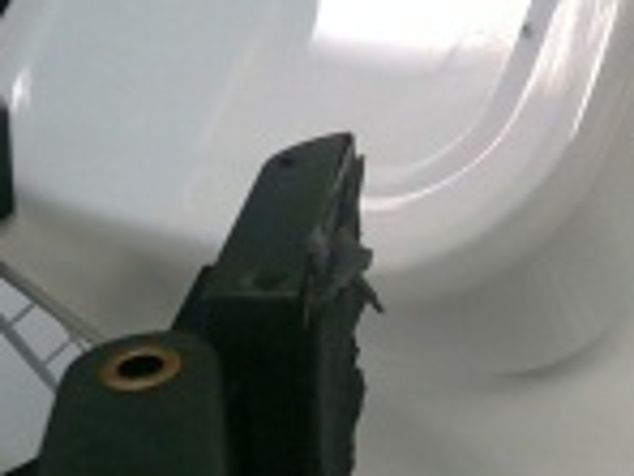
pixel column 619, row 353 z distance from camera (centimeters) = 16.9
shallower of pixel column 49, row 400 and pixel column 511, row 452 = pixel column 511, row 452
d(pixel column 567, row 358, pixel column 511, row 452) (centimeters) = 2.1
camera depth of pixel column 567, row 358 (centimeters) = 17.1
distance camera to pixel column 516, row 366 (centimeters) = 17.1
